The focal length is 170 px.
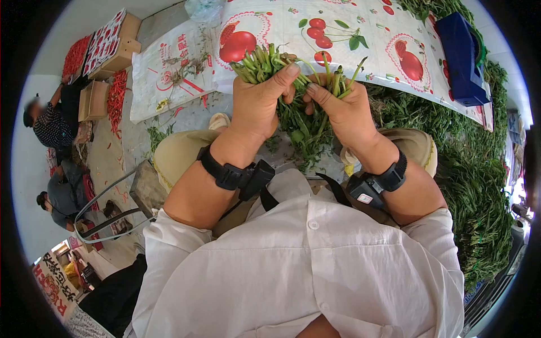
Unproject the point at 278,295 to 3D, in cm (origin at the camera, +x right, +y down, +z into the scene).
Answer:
(0.4, 11.6, 12.7)

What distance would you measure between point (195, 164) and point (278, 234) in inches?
5.96

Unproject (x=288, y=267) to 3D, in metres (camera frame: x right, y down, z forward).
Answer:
(0.014, 0.102, 0.157)

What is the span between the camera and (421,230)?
0.176 meters

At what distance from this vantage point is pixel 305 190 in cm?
34.0

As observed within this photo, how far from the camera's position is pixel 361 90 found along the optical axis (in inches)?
6.99

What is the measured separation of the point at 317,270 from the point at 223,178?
0.530 feet

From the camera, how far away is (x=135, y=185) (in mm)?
800

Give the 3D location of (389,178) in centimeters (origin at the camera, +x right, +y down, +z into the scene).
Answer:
(16.1, 1.4, 20.0)

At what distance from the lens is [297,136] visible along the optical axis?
255 mm

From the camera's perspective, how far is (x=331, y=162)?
0.737 metres

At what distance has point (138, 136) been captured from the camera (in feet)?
2.554

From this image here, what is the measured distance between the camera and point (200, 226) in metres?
0.252

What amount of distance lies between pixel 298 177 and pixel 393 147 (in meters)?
0.229

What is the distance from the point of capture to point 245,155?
0.221 metres

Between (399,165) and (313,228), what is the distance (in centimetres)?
14.8

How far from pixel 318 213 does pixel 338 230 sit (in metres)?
0.036
